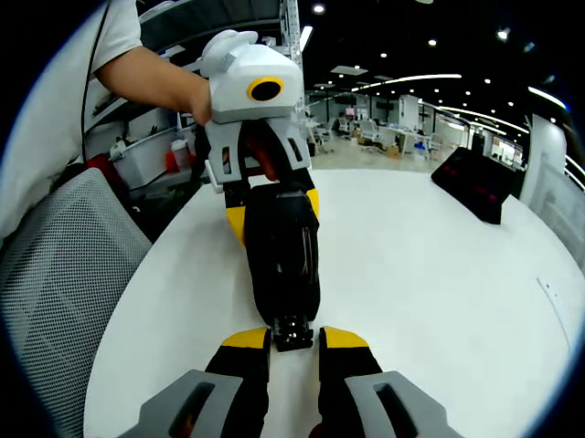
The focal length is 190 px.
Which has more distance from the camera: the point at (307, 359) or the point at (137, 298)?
point at (137, 298)
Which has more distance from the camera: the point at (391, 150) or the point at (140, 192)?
point at (391, 150)
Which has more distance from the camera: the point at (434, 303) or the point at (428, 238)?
point at (428, 238)
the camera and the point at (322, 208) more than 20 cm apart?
yes
